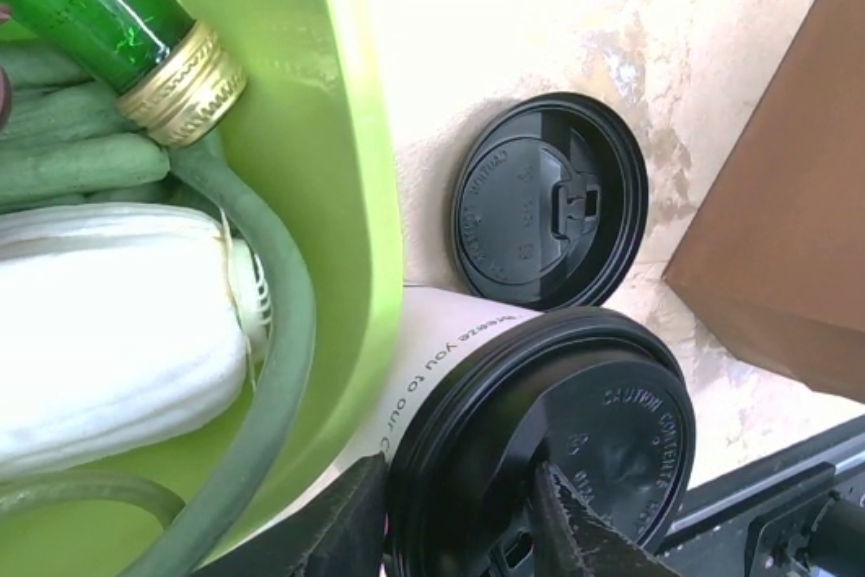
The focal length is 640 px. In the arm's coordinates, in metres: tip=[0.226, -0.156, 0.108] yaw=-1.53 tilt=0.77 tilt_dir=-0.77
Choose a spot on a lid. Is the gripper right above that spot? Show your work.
Lid: pixel (553, 184)
Where the gripper would land: (457, 474)
Gap right in the picture ≈ 0.107 m
Gap up in the picture ≈ 0.058 m
Picture right, in the arm's axes = (cos(yaw), sin(yaw)) = (cos(-1.53), sin(-1.53)) = (0.041, -0.999)
Picture up, in the arm's axes = (-sin(yaw), cos(yaw)) = (0.999, 0.041)
Move = gap right × picture right + gap up × picture up = 0.107 × (0.041, -0.999) + 0.058 × (0.999, 0.041) = (0.062, -0.105) m
Goal = tip + move = (0.226, -0.156) + (0.062, -0.105) = (0.288, -0.261) m
Distance to move = √(0.062² + (-0.105)²) = 0.122 m
Lined up (within 0.02 m)? 0.122 ≥ 0.02, so no
